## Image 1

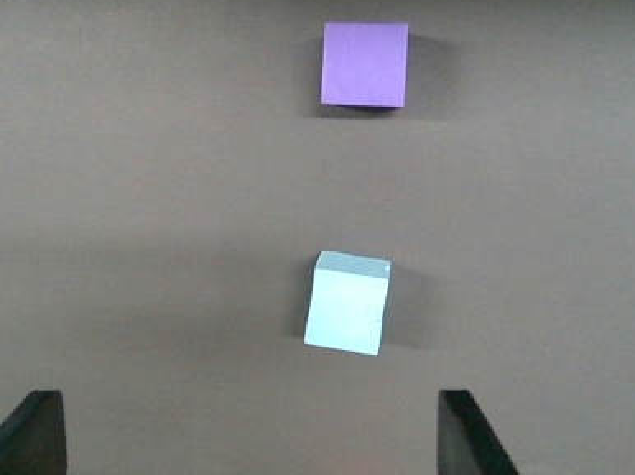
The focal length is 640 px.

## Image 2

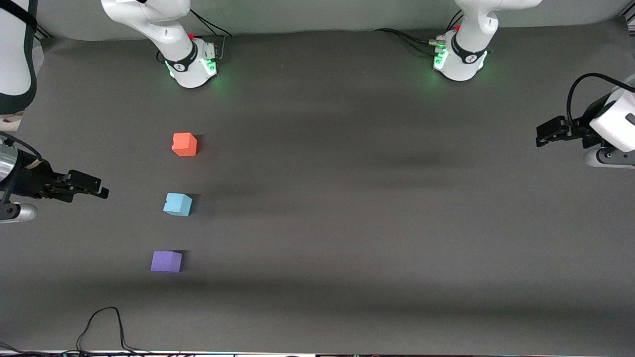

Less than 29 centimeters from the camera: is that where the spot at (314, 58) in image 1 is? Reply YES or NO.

NO.

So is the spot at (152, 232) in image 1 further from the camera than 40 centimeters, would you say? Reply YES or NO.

YES.

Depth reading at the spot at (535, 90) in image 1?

Roughly 51.0 centimeters.

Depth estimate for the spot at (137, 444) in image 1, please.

Roughly 61.4 centimeters.

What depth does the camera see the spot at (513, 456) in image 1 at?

Roughly 57.3 centimeters.

